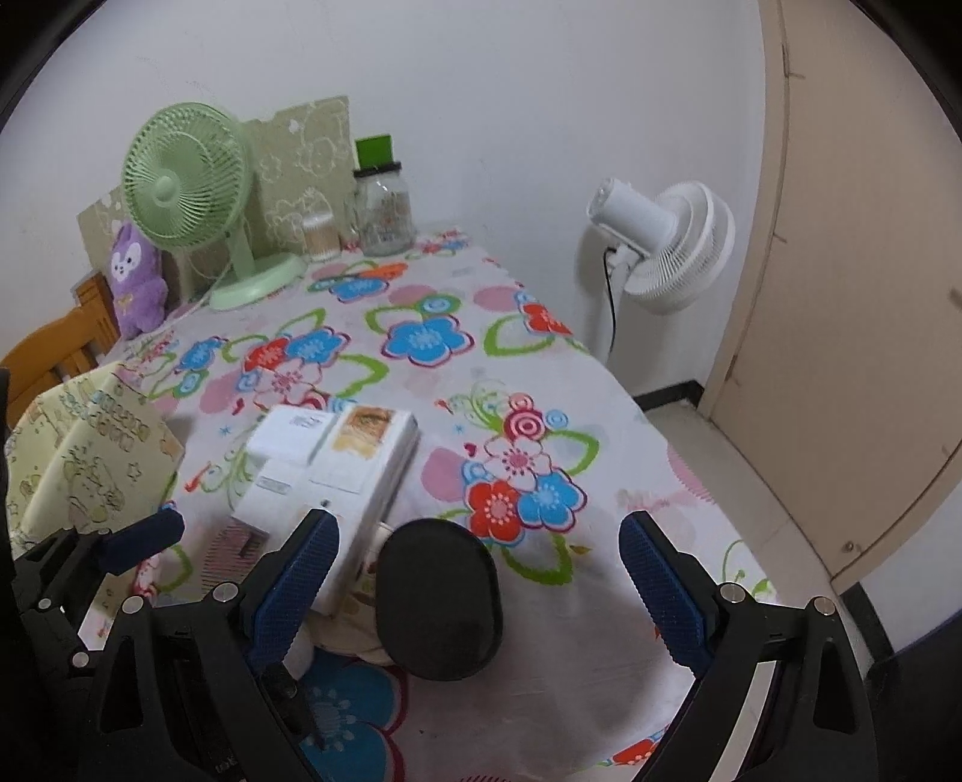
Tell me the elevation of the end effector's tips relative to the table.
About 0.056 meters

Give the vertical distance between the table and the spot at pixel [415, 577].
About 0.027 meters

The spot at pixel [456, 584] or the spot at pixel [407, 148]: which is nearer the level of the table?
The spot at pixel [456, 584]

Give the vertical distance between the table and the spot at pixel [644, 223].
About 0.024 meters

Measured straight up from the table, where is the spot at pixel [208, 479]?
About 0.000 meters

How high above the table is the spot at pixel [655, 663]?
About 0.000 meters

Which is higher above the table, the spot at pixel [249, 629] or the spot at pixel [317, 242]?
The spot at pixel [249, 629]

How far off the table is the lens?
About 0.171 meters

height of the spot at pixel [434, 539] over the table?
About 0.025 meters

